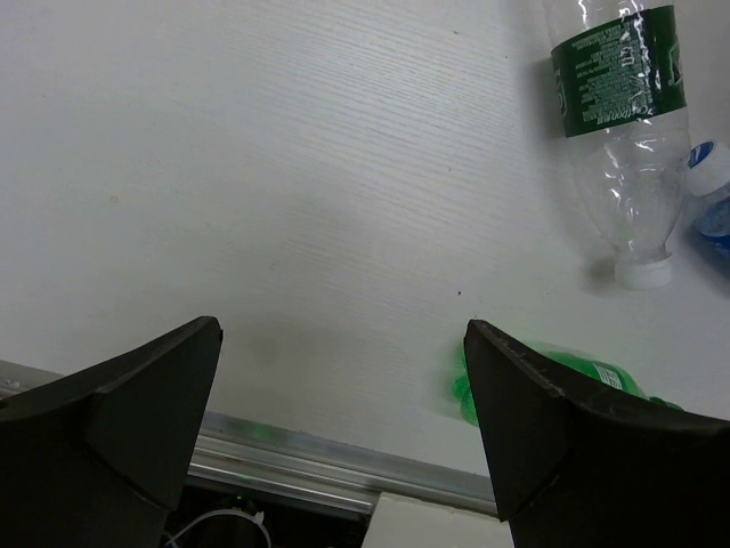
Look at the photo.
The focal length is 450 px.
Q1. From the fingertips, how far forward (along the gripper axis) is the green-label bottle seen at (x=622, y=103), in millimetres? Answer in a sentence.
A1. The axial distance from the jaws to the green-label bottle seen at (x=622, y=103) is 147mm.

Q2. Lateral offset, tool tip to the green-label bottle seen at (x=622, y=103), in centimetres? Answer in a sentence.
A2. The left/right gap between the gripper fingers and the green-label bottle seen at (x=622, y=103) measures 15.0cm right.

